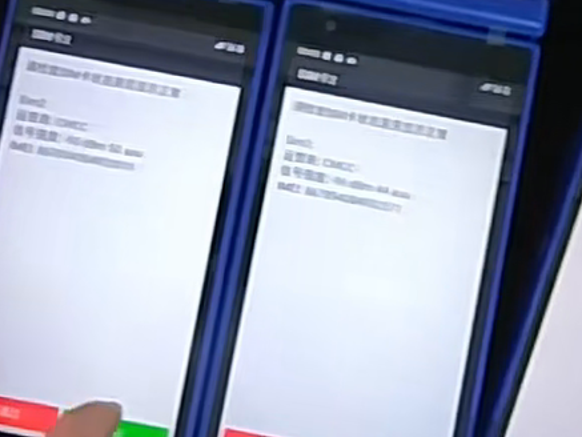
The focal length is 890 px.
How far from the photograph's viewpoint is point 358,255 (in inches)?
10.80

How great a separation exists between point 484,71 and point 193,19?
90 mm

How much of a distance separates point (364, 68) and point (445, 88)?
0.026 meters

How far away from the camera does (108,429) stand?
256mm

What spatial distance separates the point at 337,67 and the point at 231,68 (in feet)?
0.107

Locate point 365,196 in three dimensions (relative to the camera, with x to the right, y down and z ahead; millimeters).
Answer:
(23, -7, 273)

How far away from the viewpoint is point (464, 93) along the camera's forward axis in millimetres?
274

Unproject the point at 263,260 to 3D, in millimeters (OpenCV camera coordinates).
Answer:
(-9, 12, 271)

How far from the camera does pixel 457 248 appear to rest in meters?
0.274

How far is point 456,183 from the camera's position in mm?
274

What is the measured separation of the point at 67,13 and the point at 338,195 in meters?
0.100

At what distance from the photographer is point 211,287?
0.882 ft

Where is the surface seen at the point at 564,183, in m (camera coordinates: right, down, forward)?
(0.083, -0.011, 0.277)

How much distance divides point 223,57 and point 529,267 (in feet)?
0.369

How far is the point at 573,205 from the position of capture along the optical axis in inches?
10.91

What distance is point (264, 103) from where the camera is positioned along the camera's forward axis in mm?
270

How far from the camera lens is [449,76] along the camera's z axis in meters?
0.274

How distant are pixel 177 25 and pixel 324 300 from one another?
95 mm
